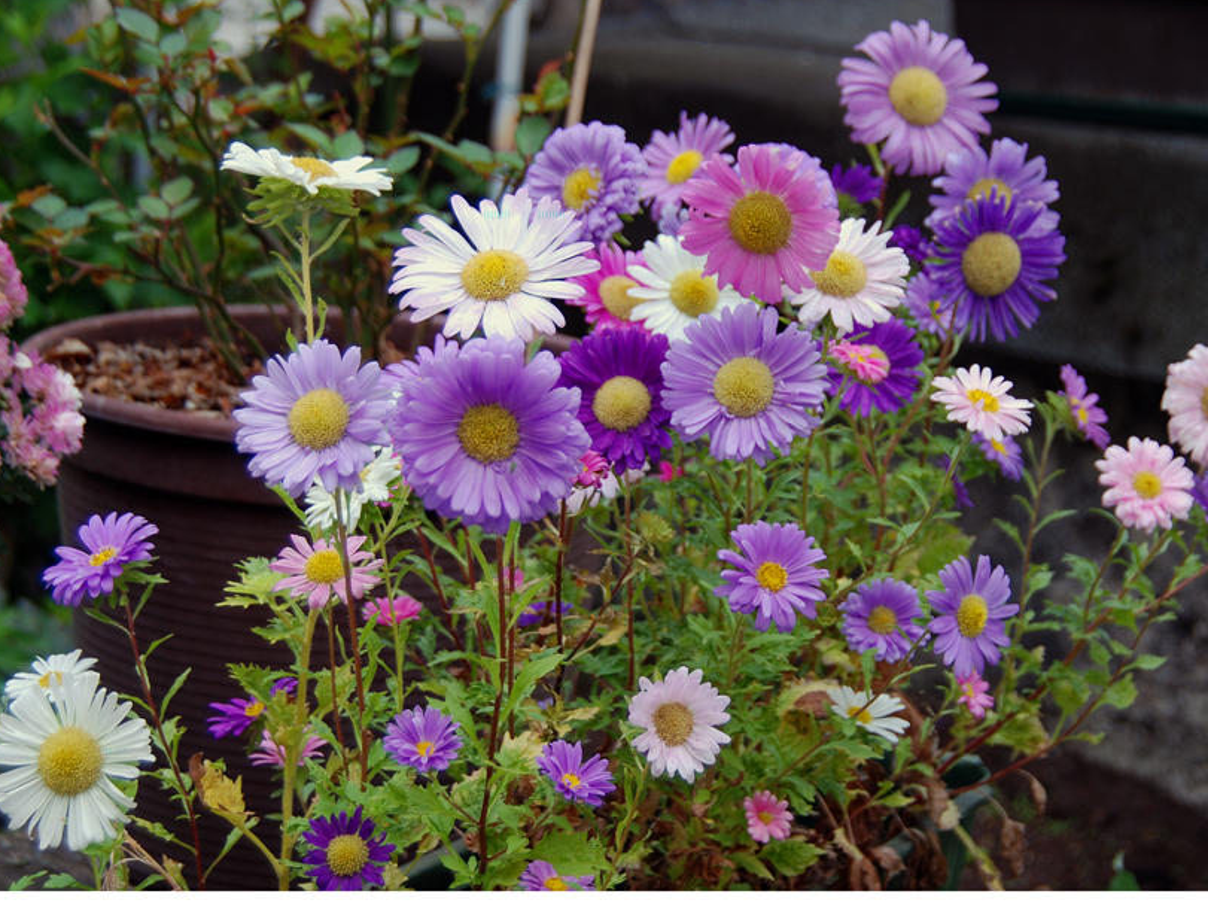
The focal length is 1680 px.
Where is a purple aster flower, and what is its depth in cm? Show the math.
Location: (487, 432)
Edge pixels: (419, 368), (562, 498)
Size in the image = √((562 - 419)² + (498 - 368)²) = 193 px
True size ≈ 6.4 cm
Depth = focal length · true size / size in the image = 1680 · 6.4 / 193 = 55.7 cm
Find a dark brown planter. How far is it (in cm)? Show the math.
Location: (188, 556)
Edge pixels: (161, 310), (219, 887)
Size in the image = √((219 - 161)² + (887 - 310)²) = 580 px
True size ≈ 30.9 cm
Depth = focal length · true size / size in the image = 1680 · 30.9 / 580 = 89.5 cm
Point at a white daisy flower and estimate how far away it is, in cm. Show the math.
Location: (495, 267)
Edge pixels: (389, 286), (593, 246)
Size in the image = √((593 - 389)² + (286 - 246)²) = 208 px
True size ≈ 7.3 cm
Depth = focal length · true size / size in the image = 1680 · 7.3 / 208 = 59.0 cm
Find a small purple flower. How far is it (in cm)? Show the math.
Location: (971, 614)
Edge pixels: (959, 678), (979, 556)
Size in the image = √((979 - 959)² + (678 - 556)²) = 124 px
True size ≈ 4.9 cm
Depth = focal length · true size / size in the image = 1680 · 4.9 / 124 = 66.4 cm
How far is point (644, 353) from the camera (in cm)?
61.0
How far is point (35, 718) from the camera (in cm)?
59.5
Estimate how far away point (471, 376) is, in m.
0.554
